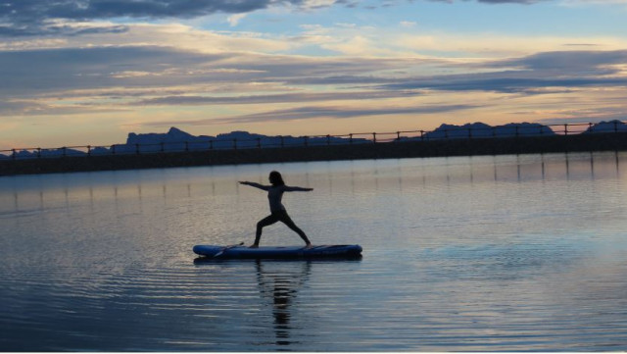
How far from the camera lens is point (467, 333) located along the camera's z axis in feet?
33.3

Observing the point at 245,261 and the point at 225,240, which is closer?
the point at 245,261

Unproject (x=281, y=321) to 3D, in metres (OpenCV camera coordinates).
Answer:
(-0.38, 1.70, 11.31)

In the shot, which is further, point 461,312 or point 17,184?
point 17,184

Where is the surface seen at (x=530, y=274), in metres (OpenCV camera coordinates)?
(3.23, 1.44, 14.24)

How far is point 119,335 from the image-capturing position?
426 inches

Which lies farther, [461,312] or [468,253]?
[468,253]

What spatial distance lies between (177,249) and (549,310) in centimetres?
991

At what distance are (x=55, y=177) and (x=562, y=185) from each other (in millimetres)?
49052

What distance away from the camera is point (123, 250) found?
19766 mm

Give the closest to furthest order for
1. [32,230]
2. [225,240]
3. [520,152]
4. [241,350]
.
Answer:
1. [241,350]
2. [225,240]
3. [32,230]
4. [520,152]

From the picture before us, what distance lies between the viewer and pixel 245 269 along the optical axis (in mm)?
16125

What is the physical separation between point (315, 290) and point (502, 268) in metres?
3.26

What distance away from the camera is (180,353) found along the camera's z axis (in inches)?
384

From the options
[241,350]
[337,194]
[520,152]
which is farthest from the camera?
[520,152]

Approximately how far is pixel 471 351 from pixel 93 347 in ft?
13.1

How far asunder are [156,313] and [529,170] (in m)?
37.0

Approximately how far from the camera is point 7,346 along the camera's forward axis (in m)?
10.4

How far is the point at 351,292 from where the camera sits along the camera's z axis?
13102 millimetres

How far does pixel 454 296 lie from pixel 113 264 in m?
7.47

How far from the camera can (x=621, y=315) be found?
10.9 metres

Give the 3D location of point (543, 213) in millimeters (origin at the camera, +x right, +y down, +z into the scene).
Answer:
(5719, 902, 23812)

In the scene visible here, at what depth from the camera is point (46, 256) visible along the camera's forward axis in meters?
19.3
